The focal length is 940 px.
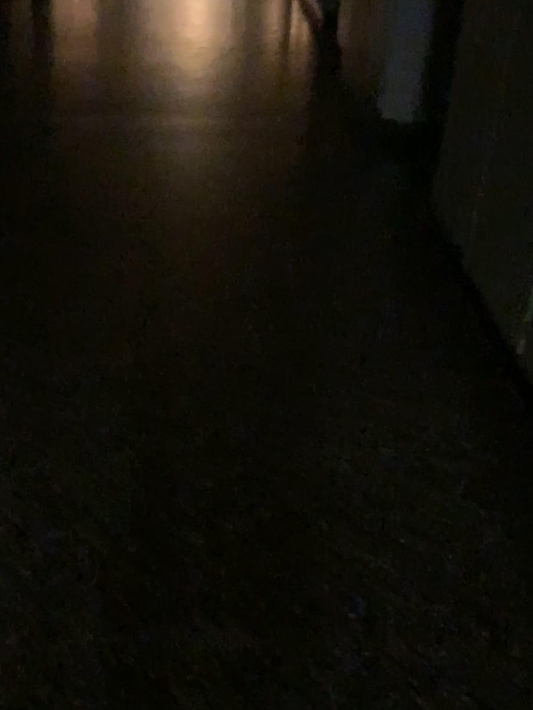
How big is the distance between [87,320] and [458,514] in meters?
1.34

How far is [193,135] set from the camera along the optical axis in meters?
4.68

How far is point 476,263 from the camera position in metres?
3.02

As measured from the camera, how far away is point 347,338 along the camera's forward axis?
9.62ft

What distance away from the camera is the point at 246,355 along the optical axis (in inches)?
110

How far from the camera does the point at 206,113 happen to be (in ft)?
16.4

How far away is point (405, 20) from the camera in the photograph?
4.76m

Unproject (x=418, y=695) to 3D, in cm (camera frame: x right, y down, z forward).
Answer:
(28, 62, 169)

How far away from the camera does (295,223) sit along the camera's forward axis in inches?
149

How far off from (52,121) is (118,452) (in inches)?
113

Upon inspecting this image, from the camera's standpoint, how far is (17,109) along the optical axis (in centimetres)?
487

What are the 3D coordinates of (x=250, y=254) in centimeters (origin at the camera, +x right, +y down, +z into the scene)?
(-6, -37, 348)

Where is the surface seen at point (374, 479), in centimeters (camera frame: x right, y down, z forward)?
(26, 30, 228)

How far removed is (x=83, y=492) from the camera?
216 centimetres
